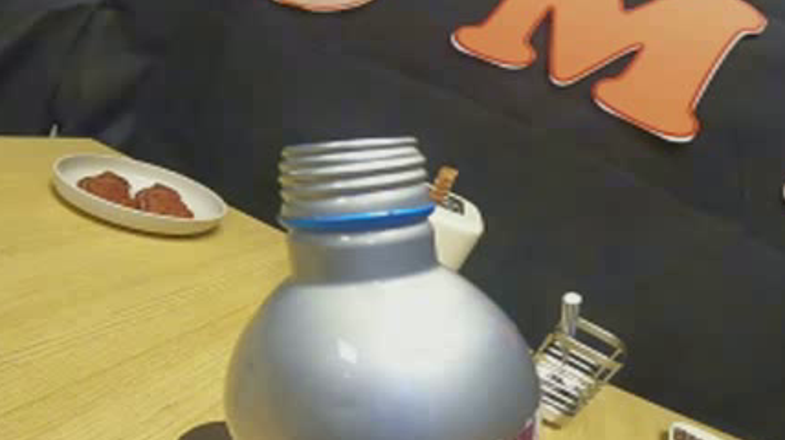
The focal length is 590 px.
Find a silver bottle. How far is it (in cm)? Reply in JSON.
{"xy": [382, 395], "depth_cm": 10.2}
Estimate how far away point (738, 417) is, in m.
0.75
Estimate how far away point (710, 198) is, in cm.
72.5
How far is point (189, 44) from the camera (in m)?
0.97
